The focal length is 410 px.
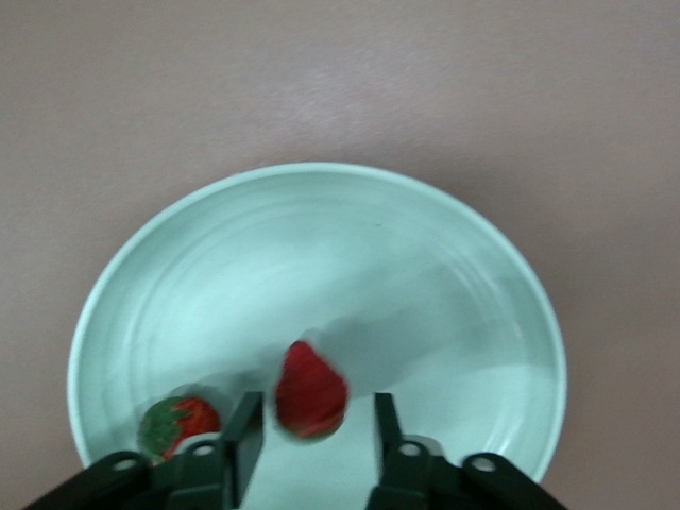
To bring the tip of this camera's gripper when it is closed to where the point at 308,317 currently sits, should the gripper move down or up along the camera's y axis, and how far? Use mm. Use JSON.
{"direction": "up", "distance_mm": 38}

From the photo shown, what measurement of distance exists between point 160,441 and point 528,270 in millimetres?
156

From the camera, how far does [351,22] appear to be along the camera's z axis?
0.158 m

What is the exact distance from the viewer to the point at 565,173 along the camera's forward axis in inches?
6.81

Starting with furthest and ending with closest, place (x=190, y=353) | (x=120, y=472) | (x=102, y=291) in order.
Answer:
(x=190, y=353) → (x=102, y=291) → (x=120, y=472)

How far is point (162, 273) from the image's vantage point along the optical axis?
0.163 metres

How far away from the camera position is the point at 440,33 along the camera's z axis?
0.160 m

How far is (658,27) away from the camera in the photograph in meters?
0.162

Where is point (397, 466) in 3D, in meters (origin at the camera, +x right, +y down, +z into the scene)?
(0.014, 0.055, 0.108)

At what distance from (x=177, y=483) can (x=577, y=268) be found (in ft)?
0.571

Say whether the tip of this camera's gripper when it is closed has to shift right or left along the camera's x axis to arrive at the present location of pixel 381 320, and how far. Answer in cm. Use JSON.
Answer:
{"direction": "right", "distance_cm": 2.7}

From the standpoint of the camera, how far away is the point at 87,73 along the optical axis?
0.158 meters

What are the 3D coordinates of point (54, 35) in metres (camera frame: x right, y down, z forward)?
(-0.109, -0.085, 0.155)

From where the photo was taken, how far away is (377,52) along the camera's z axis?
6.31 inches

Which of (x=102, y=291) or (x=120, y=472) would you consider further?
(x=102, y=291)

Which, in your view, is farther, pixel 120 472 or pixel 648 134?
pixel 648 134

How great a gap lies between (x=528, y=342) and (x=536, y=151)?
80 millimetres

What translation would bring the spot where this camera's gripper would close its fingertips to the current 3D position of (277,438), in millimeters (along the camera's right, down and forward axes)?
(-19, 19, 22)

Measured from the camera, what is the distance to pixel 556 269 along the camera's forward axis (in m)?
0.182

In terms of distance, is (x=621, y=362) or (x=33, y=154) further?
(x=621, y=362)

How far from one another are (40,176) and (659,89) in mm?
255

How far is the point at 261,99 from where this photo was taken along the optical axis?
162 millimetres

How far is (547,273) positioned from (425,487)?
12.0 centimetres

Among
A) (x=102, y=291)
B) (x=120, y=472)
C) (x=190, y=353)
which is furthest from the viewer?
(x=190, y=353)

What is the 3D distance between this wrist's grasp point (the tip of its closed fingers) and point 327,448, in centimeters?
3.5

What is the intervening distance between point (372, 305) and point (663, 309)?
0.445ft

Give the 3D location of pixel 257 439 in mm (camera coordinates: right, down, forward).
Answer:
(-32, 67, 153)
